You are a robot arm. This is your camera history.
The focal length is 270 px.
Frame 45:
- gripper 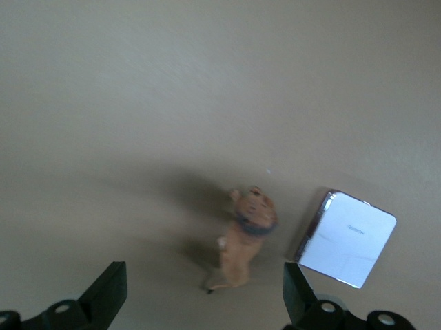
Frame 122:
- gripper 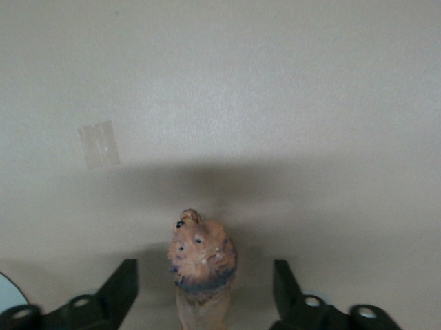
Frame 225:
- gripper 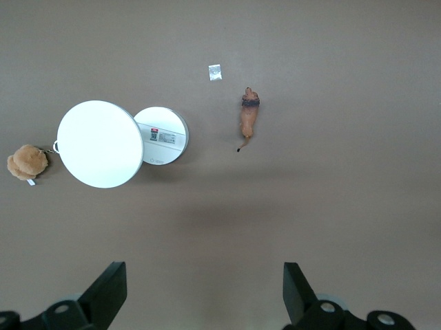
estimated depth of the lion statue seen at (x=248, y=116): 50.4 centimeters.
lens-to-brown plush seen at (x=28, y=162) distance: 54.5 centimeters.
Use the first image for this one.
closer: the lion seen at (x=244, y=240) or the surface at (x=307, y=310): The surface at (x=307, y=310).
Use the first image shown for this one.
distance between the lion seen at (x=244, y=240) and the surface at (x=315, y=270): 11.1 centimeters.
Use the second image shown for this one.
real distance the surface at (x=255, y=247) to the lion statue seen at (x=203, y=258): 8.7 centimeters.
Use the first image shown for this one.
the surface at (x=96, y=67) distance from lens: 23.9 centimeters.
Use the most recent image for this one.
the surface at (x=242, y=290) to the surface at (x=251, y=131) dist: 38.2 centimeters.
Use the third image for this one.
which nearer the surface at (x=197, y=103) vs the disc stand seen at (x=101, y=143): The disc stand seen at (x=101, y=143).
